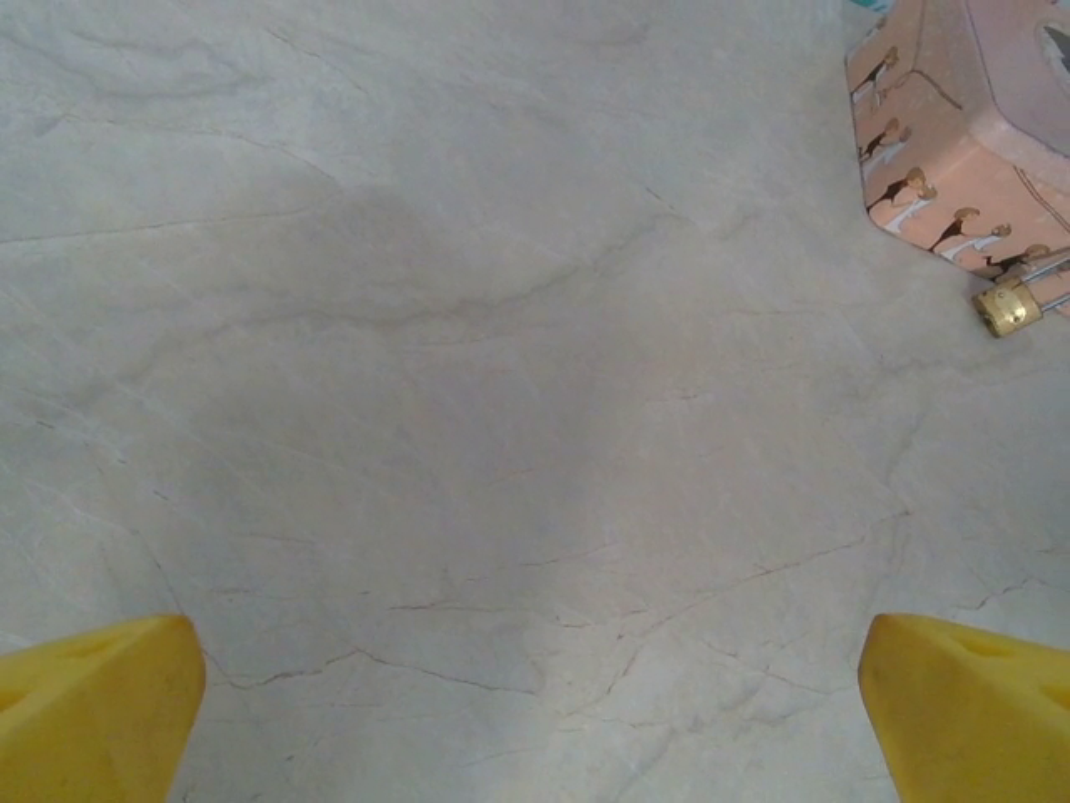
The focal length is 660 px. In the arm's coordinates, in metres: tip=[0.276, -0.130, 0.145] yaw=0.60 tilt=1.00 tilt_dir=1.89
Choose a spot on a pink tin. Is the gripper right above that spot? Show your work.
Pink tin: at (970, 117)
Where the gripper would land: (364, 706)
Error right in the picture ≈ 0.273 m
Error up in the picture ≈ 0.282 m
Picture right, in the arm's axes = (cos(yaw), sin(yaw)) = (cos(0.60), sin(0.60)) = (0.825, 0.565)
Picture up, in the arm's axes = (-sin(yaw), cos(yaw)) = (-0.565, 0.825)
Move = error right × picture right + error up × picture up = 0.273 × (0.825, 0.565) + 0.282 × (-0.565, 0.825) = (0.066, 0.387) m
Goal = tip + move = (0.276, -0.130) + (0.066, 0.387) = (0.342, 0.257) m
Length of the move = √(0.066² + 0.387²) = 0.393 m
Lined up (within 0.02 m)? 0.393 ≥ 0.02, so no
